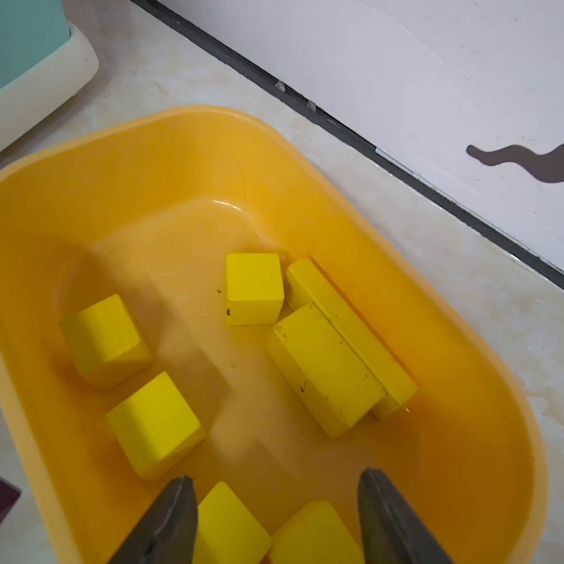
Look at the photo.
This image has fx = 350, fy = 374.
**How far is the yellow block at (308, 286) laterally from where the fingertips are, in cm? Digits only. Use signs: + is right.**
1.6

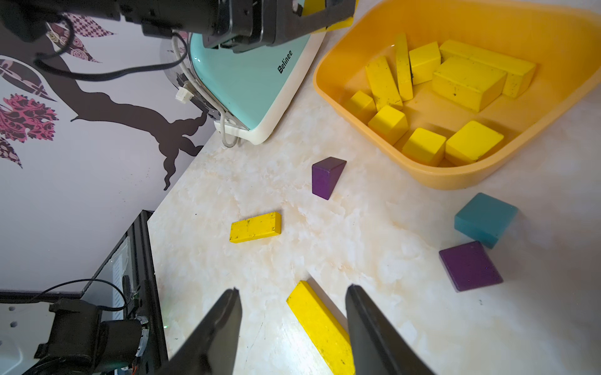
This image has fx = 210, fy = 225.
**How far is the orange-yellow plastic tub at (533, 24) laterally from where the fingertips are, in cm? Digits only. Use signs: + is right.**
20.9

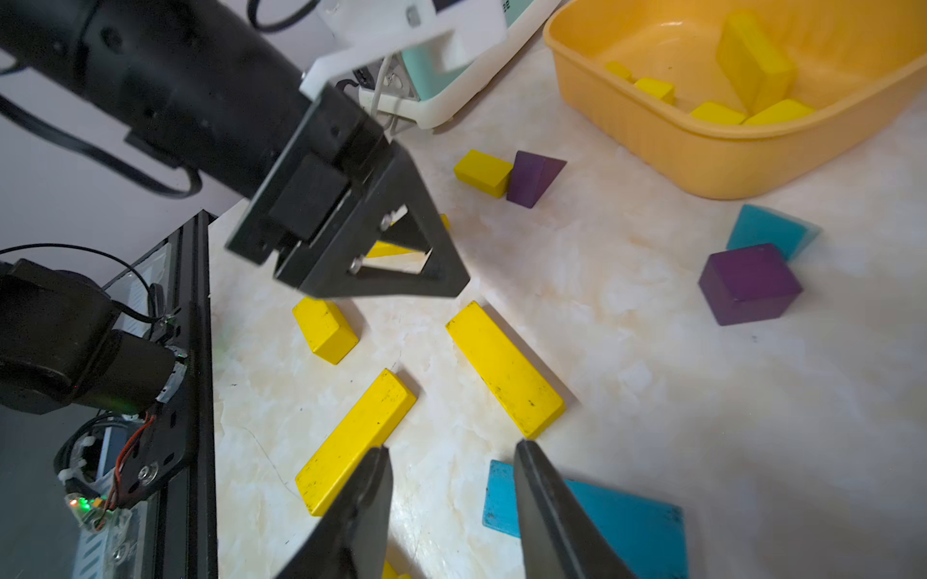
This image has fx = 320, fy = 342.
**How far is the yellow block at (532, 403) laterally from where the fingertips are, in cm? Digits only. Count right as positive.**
4.7

